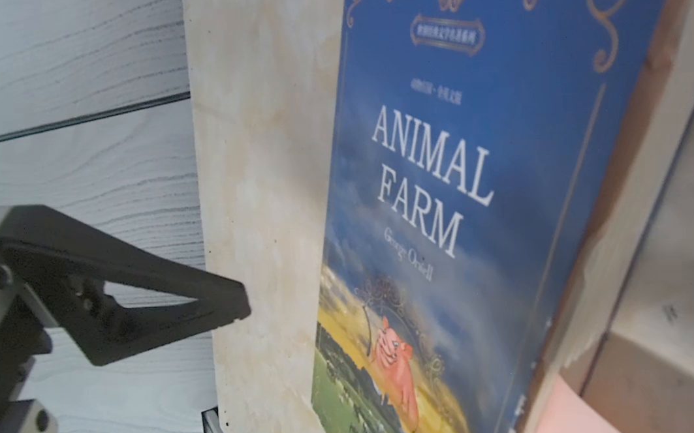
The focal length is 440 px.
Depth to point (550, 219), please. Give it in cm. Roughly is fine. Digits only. 10
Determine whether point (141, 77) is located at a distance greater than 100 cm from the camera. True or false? False.
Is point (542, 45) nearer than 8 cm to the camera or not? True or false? False.
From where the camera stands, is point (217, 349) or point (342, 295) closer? point (342, 295)
